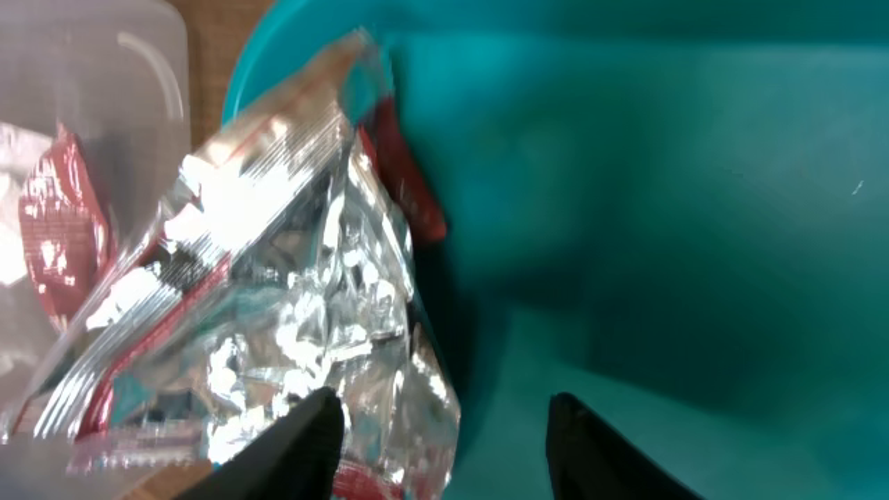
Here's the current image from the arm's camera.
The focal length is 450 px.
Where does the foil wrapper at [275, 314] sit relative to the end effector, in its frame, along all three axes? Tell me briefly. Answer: 0.039 m to the left, 0.013 m up and 0.018 m forward.
